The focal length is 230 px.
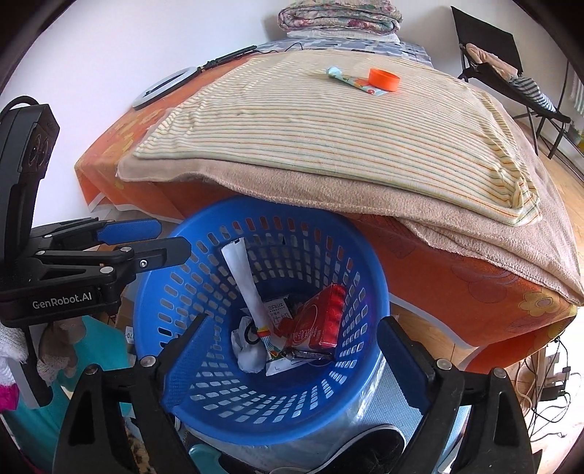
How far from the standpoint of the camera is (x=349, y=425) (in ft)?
0.991

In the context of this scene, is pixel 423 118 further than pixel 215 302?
No

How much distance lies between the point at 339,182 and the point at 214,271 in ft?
0.738

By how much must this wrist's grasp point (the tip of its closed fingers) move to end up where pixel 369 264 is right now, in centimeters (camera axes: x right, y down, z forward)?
(6.4, -2.7, 5.8)

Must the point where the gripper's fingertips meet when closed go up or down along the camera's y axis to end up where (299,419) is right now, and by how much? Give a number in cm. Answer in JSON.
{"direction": "down", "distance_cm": 9.4}

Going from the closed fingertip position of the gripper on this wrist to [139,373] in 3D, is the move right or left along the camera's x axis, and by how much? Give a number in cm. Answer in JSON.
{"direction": "left", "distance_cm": 5.8}

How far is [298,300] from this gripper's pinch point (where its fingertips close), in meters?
0.294

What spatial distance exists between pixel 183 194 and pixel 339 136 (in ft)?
0.751

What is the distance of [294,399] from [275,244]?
217 millimetres

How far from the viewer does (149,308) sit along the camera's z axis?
0.205 metres

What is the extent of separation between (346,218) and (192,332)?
0.164 metres

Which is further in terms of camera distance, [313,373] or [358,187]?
[313,373]

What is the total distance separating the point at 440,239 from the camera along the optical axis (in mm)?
138

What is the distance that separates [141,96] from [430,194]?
88.9 centimetres

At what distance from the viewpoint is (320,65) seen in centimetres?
31.9

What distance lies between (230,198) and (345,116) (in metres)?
0.158

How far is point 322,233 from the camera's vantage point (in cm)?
24.8

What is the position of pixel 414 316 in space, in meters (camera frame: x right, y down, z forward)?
(0.232, 0.122, 0.378)

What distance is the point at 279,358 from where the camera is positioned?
334mm

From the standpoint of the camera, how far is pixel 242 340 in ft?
1.193

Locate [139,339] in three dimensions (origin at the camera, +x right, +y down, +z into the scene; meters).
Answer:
(-0.154, 0.086, 0.173)

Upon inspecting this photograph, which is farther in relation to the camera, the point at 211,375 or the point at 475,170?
the point at 211,375

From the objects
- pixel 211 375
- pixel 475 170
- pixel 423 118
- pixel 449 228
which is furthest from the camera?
pixel 211 375

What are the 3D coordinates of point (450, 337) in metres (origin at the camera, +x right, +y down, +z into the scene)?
(0.241, 0.129, 0.267)

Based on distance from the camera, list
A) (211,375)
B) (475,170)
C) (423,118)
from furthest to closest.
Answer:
(211,375) > (423,118) > (475,170)

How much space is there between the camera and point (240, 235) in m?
0.291

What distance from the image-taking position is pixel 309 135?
195 millimetres
